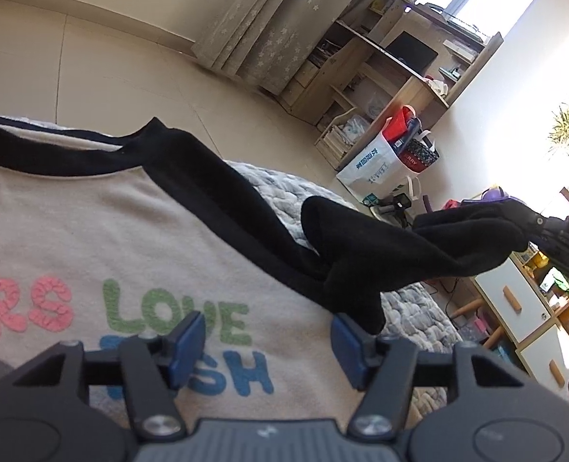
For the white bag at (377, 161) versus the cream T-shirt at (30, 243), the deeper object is the white bag.
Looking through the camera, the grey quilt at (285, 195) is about 336 mm away.
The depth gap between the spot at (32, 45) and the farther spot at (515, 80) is 523 mm.
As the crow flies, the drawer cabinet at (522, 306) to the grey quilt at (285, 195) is 1404 mm.
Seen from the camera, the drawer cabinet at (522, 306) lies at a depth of 1255 mm.
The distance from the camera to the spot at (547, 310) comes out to 1179 mm.
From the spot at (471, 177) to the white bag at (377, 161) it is 513 mm.
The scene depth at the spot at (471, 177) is 1674 mm.
